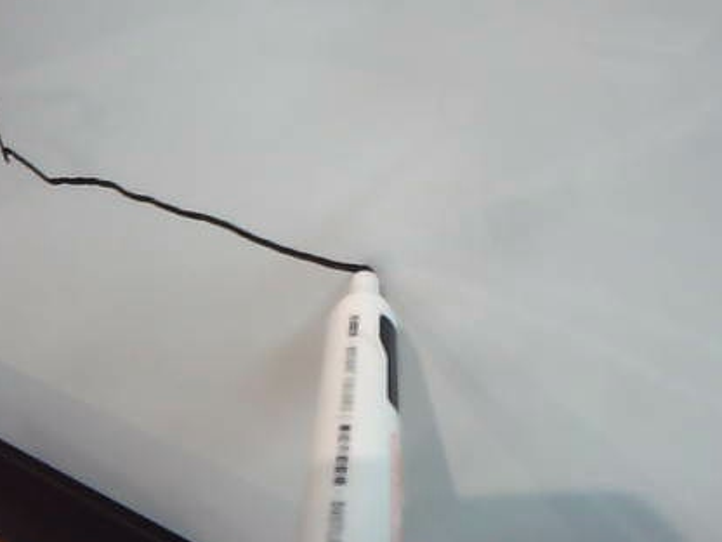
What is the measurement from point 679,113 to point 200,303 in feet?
0.50

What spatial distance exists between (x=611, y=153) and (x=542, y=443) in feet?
0.25

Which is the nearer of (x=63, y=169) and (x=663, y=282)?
(x=663, y=282)

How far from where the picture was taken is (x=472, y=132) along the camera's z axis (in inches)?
5.96

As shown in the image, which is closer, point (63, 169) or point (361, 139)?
point (361, 139)

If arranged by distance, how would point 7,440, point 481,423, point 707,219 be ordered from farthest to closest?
point 7,440, point 481,423, point 707,219

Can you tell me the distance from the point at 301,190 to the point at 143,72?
51mm

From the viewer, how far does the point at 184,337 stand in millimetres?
252

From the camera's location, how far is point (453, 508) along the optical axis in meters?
0.21

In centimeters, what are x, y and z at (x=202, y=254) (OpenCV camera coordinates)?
(-4.4, -0.5, 22.3)

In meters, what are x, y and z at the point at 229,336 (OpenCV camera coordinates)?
(-0.038, 0.019, 0.236)

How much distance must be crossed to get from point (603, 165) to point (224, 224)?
0.352ft

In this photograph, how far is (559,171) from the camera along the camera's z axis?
0.14m

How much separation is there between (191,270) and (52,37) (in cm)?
7.1

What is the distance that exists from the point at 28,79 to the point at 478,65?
5.63 inches

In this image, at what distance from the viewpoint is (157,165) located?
0.705ft

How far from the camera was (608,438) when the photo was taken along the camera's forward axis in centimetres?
17.0

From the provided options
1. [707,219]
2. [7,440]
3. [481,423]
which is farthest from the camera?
[7,440]

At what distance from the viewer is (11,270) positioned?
0.982 feet

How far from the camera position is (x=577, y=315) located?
158 mm

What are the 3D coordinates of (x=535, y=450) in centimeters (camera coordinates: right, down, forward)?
(4.1, 4.3, 18.4)

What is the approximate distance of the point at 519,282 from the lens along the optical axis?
16.2cm
